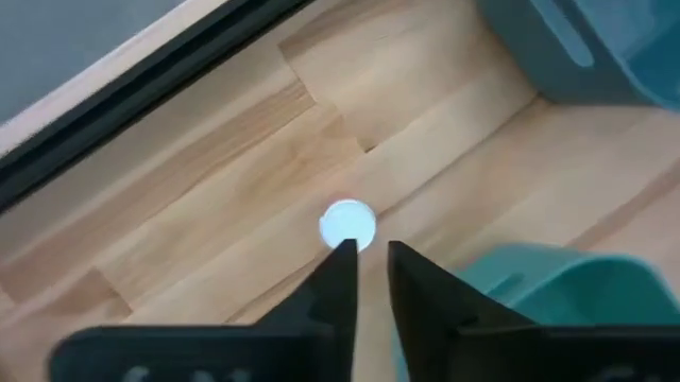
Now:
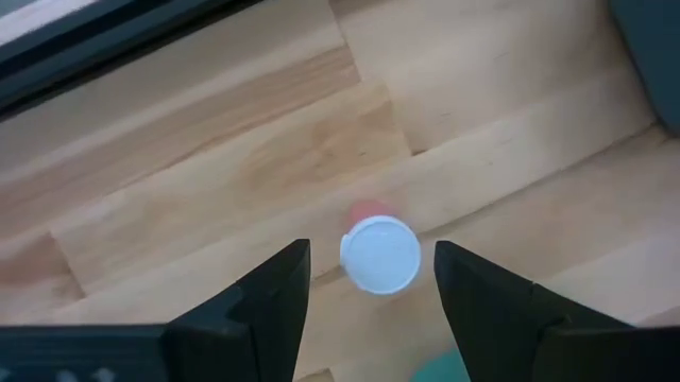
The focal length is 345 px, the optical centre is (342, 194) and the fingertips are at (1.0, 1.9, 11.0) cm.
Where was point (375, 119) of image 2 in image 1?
[332, 130]
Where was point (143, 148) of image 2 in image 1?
[158, 185]
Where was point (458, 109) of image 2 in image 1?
[393, 111]
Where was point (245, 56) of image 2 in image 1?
[225, 101]
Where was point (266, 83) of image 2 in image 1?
[244, 118]
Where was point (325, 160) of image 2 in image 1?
[301, 167]
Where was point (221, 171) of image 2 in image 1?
[223, 191]
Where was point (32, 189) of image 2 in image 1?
[76, 234]
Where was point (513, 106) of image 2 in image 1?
[433, 102]
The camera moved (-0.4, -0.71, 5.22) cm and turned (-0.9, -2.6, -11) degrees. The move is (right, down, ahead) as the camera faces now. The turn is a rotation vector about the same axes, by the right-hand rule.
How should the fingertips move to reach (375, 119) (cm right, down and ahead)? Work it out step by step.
Same point in image 1: (332, 130)
Lens distortion: small
Corrected for the turn = (332, 130) rotated by (0.9, 2.6, 11) degrees = (361, 125)
Shift in x = 361 - 375 = -14 px
Pixels from centre = 361 - 342 = 19 px
Depth = (focal length * move right - pixels from centre * move ahead) / shift = (345 * (-0.4) - 19 * 5.22) / (-14) = (-138 - 99.18) / (-14) = -237.18 / (-14) = 16.9 cm
Right of the camera = (x - centre x) * depth / focal length = (375 - 342) * 16.9 / 345 = 1.6 cm
Down from the camera = (y - centre y) * depth / focal length = (119 - 194) * 16.9 / 345 = -3.7 cm
Offset = (right, down, depth) - fingertips = (1.6, -3.7, 16.9) - (1.0, 1.9, 11.0) = (0.6, -5.6, 5.9) cm
Between the fingers? no
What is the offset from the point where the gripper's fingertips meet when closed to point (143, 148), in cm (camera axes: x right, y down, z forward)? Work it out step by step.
Same point in image 1: (158, 185)
Lens distortion: small
Corrected for the turn = (158, 185) rotated by (0.9, 2.6, 11) degrees = (183, 147)
Shift in x = 183 - 143 = 40 px
Pixels from centre = 183 - 342 = -159 px
Depth = (focal length * move right - pixels from centre * move ahead) / shift = (345 * (-0.4) - (-159) * 5.22) / 40 = (-138 - (-829.98)) / 40 = 691.98 / 40 = 17.3 cm
Right of the camera = (x - centre x) * depth / focal length = (143 - 342) * 17.3 / 345 = -10.0 cm
Down from the camera = (y - centre y) * depth / focal length = (148 - 194) * 17.3 / 345 = -2.3 cm
Offset = (right, down, depth) - fingertips = (-10.0, -2.3, 17.3) - (1.0, 1.9, 11.0) = (-11.0, -4.2, 6.3) cm
Between the fingers? no
